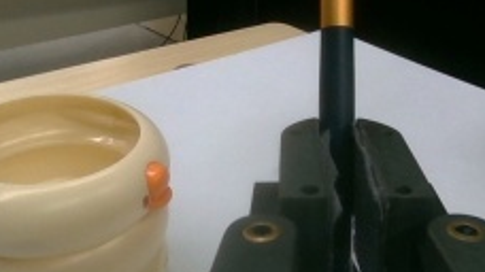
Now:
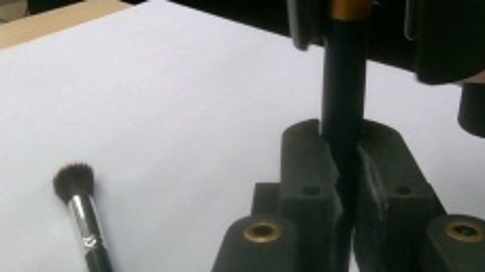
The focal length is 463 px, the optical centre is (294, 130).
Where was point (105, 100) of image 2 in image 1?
[306, 109]
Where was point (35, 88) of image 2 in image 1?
[250, 91]
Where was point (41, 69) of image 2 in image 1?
[251, 76]
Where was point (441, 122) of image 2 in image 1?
out of view
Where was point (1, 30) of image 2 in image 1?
[207, 41]
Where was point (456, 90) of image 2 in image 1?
out of view
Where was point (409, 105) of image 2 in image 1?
out of view
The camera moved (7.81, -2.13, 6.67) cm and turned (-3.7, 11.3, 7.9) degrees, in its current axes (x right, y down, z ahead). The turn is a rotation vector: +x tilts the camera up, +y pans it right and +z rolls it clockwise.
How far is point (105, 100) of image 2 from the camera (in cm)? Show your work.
Match in image 1: (306, 109)
Lens distortion: small
Without the rotation = (306, 109) rotated by (3.7, -11.3, -7.9) degrees = (209, 83)
Shift in x = 209 − 105 = 104 px
Pixels from centre = 209 − 294 = -85 px
Depth = (focal length × move right − pixels from centre × move ahead) / shift = (463 × 7.81 − (-85) × 6.67) / 104 = (3616.03 − (-566.95)) / 104 = 4182.98 / 104 = 40.2 cm
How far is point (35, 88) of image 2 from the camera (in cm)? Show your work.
Match in image 1: (250, 91)
Lens distortion: small
Without the rotation = (250, 91) rotated by (3.7, -11.3, -7.9) degrees = (147, 72)
Shift in x = 147 − 35 = 112 px
Pixels from centre = 147 − 294 = -147 px
Depth = (focal length × move right − pixels from centre × move ahead) / shift = (463 × 7.81 − (-147) × 6.67) / 112 = (3616.03 − (-980.49)) / 112 = 4596.52 / 112 = 41.0 cm
